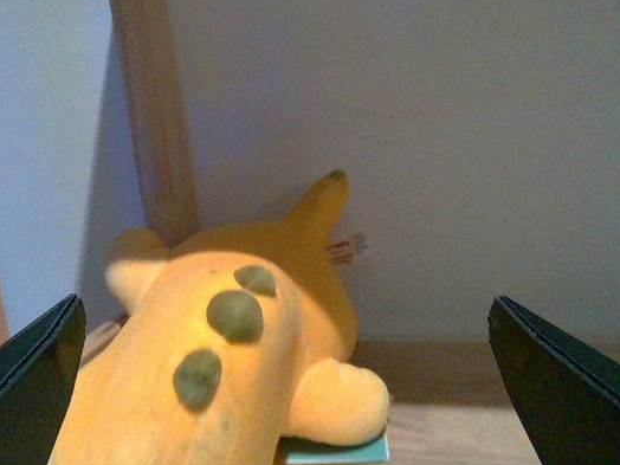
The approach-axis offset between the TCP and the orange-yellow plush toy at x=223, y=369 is 5.0 cm.
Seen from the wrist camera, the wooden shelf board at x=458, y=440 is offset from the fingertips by 11.2 cm to the right.
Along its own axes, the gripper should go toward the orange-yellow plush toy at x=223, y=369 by 1.7 cm to the left and 7.5 cm down.
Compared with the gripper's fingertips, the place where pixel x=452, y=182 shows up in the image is higher.
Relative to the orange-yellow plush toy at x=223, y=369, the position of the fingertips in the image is higher.
